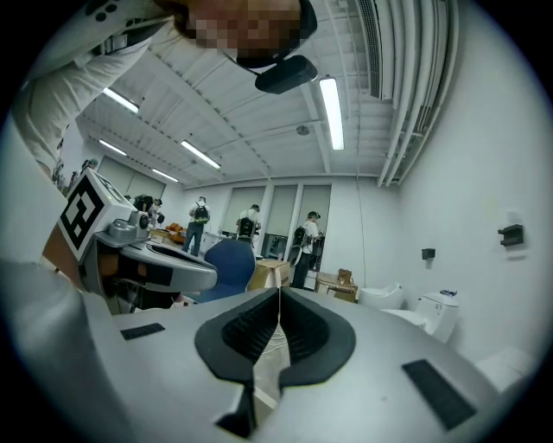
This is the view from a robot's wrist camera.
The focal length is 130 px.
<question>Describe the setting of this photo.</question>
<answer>It is a large indoor room with white walls, an exposed white ceiling and several people working.</answer>
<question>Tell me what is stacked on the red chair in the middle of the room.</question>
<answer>The chair is blue, not red.</answer>
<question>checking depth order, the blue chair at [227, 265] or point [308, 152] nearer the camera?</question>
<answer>the blue chair at [227, 265]</answer>
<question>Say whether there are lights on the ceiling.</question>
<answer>Yes, long bright ones.</answer>
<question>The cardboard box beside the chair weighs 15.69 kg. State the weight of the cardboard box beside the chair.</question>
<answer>15.69 kg</answer>
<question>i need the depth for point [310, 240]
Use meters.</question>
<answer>2.61 m</answer>
